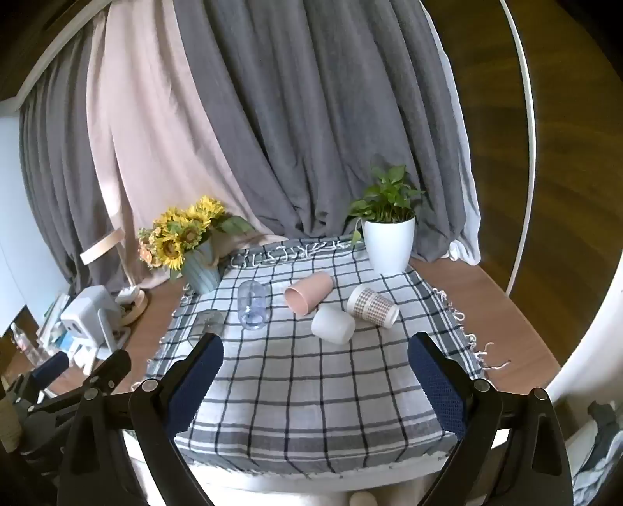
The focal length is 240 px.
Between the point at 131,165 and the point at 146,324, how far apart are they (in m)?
0.505

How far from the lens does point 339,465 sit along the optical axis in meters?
0.268

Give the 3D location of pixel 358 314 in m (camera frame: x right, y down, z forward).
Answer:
(0.088, 0.095, 0.471)

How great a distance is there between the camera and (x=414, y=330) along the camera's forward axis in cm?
43.8

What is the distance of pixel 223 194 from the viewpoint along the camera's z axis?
67.0 cm

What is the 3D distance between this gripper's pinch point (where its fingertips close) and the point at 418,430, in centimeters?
29.0

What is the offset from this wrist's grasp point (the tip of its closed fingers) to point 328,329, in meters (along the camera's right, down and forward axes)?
(0.024, 0.076, 0.299)

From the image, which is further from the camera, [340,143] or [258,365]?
[340,143]

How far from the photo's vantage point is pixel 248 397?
1.216 feet

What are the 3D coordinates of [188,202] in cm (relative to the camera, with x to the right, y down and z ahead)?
(-40.5, -20.7, 67.5)

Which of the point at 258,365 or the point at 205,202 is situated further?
the point at 205,202

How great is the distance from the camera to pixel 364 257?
2.323 ft

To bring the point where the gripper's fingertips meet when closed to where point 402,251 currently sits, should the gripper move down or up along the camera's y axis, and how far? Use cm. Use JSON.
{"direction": "up", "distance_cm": 7.7}

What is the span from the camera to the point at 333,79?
51.2cm

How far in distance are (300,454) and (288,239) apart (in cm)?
64.6

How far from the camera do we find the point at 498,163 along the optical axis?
0.396 meters

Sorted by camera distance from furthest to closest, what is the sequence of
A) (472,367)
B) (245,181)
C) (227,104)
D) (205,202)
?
(245,181) > (205,202) > (227,104) > (472,367)

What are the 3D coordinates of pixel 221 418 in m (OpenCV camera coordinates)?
(-0.162, 0.262, 0.334)

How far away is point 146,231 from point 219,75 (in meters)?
0.461

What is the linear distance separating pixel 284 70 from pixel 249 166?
0.296 meters

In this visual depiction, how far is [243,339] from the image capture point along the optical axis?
49.7 cm

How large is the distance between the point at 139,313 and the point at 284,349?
0.549m

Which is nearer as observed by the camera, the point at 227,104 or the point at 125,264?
the point at 227,104

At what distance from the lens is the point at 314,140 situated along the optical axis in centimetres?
55.2

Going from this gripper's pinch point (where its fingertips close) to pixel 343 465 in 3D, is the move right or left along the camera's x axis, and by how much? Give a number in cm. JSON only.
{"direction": "right", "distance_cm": 4.2}

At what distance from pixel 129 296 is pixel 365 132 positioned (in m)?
0.910

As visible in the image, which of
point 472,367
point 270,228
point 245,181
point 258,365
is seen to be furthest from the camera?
point 270,228
